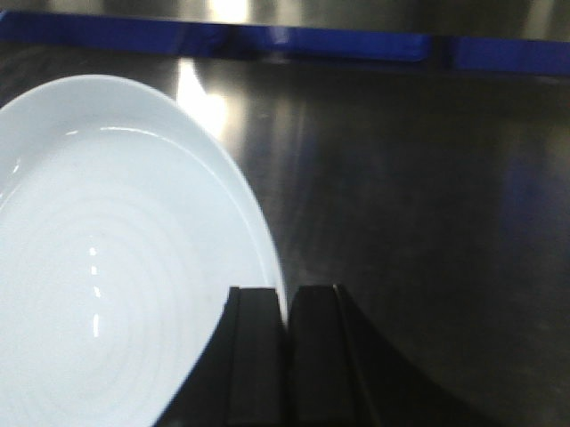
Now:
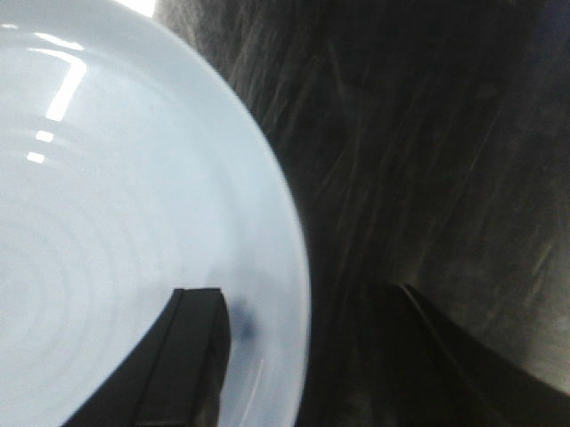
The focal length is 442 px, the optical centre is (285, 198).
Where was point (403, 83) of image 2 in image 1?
[333, 270]
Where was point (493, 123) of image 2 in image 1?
[377, 286]
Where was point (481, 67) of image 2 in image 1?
[368, 260]
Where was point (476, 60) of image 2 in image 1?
[366, 257]
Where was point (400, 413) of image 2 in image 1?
on the gripper
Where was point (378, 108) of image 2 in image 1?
[322, 283]
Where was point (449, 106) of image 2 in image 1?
[355, 279]
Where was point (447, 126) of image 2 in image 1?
[355, 289]
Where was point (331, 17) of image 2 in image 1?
[298, 243]
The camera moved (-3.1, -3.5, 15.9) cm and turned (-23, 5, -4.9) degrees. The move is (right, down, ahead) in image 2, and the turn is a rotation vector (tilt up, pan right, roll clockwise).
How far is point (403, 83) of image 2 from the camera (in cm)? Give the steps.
Same point in image 1: (333, 270)
Lens distortion: small
With the camera's turn undone = (333, 270) rotated by (23, -5, 4.9) degrees = (296, 92)
Shift in x = 296 - 403 = -107 px
Pixels from centre = 296 - 285 = 11 px
Depth = (focal length × move right - pixels from centre × move ahead) / shift = (442 × (-3.1) - 11 × 15.9) / (-107) = (-1370.2 - 174.9) / (-107) = -1545.1 / (-107) = 14.4 cm
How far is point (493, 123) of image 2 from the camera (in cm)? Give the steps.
Same point in image 1: (377, 286)
Lens distortion: small
With the camera's turn undone = (377, 286) rotated by (23, -5, 4.9) degrees = (337, 112)
Shift in x = 337 - 493 = -156 px
Pixels from centre = 337 - 285 = 52 px
Depth = (focal length × move right - pixels from centre × move ahead) / shift = (442 × (-3.1) - 52 × 15.9) / (-156) = (-1370.2 - 826.8) / (-156) = -2197 / (-156) = 14.1 cm
